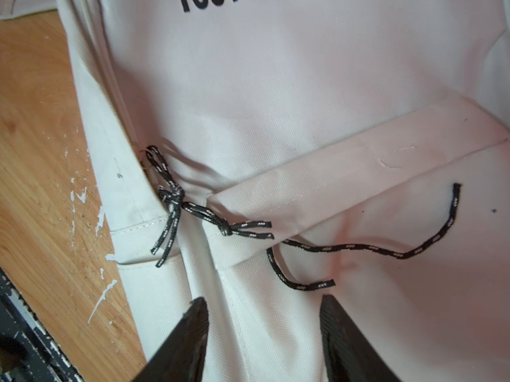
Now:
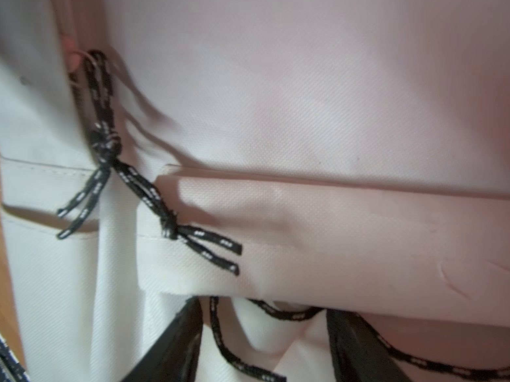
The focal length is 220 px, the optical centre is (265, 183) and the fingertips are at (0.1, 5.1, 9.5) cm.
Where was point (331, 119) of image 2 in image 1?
[290, 124]
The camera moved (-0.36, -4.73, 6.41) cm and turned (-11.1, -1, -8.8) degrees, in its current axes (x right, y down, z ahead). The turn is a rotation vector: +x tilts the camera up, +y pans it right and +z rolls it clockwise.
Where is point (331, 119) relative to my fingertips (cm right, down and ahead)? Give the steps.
Same point in image 1: (290, 124)
Lens distortion: small, but non-square pixels can throw off triangulation
Estimated depth ≈ 8.1 cm
Right of the camera ≈ 2.4 cm
Down from the camera ≈ -2.2 cm
From the fingertips = (right, down, depth) − fingertips = (2.4, -2.2, 8.1) − (0.1, 5.1, 9.5) = (2.3, -7.3, -1.4) cm
Between the fingers? no
